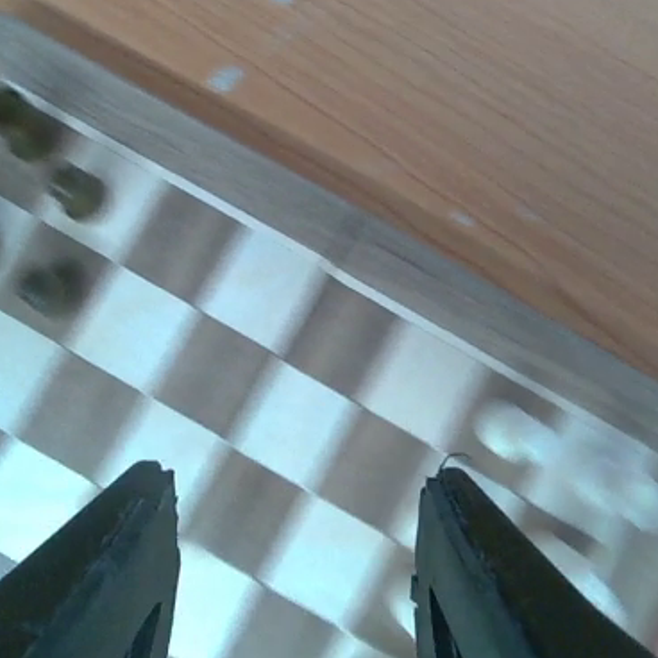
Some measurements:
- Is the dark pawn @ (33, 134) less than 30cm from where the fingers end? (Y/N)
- Y
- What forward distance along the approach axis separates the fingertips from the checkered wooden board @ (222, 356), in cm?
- 11.3cm
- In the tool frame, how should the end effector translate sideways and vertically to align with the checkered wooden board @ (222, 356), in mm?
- left 27mm, then down 51mm
